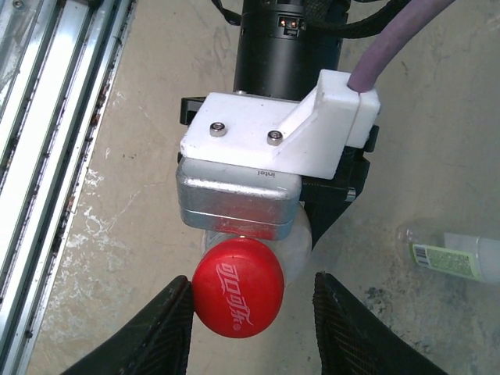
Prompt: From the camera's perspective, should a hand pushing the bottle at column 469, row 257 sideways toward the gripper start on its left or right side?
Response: Right.

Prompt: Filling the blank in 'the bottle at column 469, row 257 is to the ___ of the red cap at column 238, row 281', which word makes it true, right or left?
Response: Right.

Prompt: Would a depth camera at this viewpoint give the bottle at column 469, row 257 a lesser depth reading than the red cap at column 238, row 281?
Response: No.

